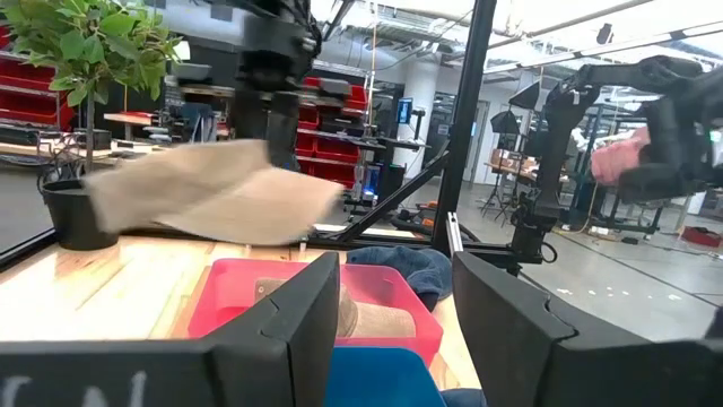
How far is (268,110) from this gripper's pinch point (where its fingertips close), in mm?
327

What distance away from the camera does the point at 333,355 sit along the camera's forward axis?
33.2cm

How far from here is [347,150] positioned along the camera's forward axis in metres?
4.467

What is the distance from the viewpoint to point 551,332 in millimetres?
60

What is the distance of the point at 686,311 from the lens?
303.5 centimetres

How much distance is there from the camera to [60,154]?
1.740 meters

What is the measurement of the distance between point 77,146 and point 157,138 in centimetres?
73.7

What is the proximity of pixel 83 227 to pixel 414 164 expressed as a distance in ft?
12.504

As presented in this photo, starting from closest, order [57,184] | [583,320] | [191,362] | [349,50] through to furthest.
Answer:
[191,362] → [583,320] → [57,184] → [349,50]

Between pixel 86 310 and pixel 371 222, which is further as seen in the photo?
pixel 371 222

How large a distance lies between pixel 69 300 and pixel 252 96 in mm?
358

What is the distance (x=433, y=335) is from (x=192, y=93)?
1.176 ft

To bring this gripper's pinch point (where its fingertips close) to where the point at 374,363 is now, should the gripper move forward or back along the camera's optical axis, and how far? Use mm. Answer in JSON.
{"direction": "forward", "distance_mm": 230}

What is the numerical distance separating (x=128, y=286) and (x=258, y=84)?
0.354m

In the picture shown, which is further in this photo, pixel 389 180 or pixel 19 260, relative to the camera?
pixel 389 180

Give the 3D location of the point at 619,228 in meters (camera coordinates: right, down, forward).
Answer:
(3.629, 0.311, 5.154)

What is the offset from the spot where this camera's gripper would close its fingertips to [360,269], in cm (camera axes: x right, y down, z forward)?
(-1.5, 7.2, 42.7)

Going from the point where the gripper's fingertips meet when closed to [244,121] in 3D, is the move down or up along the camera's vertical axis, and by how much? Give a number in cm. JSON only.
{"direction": "up", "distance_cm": 11.0}

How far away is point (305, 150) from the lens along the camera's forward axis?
445.6cm

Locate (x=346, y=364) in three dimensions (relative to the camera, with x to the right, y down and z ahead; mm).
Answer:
(-17, 145, 335)

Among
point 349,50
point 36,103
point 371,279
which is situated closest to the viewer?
point 371,279

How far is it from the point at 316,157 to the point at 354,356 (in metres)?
4.248

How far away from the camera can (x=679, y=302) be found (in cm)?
321.5

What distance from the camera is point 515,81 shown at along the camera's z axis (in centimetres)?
500.5

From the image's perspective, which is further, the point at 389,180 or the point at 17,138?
the point at 389,180

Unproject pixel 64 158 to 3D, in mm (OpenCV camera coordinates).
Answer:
(-1440, -232, 1738)

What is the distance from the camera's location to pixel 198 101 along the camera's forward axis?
39.1 centimetres
